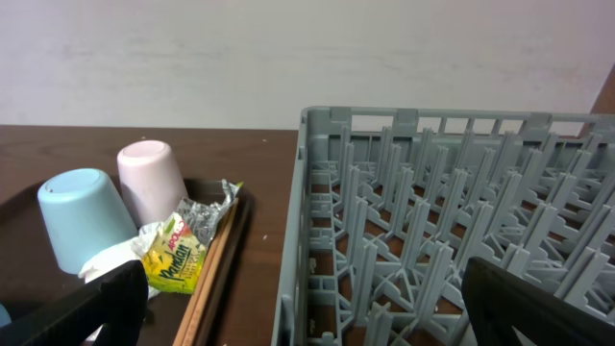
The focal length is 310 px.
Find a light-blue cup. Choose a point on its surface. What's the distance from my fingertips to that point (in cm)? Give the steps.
Where the fingertips would meet: at (304, 286), depth ≈ 9.5 cm
Light-blue cup: at (88, 221), depth ≈ 28.0 cm
Forward = object depth - fingertip depth = 28.0 - 9.5 = 18.5 cm
Right of the fingertips ≈ -19.5 cm
Down from the fingertips ≈ 1.0 cm
Distance = √(forward² + right² + down²) = √(18.5² + (-19.5)² + 1.0²) = 26.9 cm
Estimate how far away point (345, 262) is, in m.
0.310
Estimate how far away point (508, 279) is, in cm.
7.5
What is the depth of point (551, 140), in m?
0.400
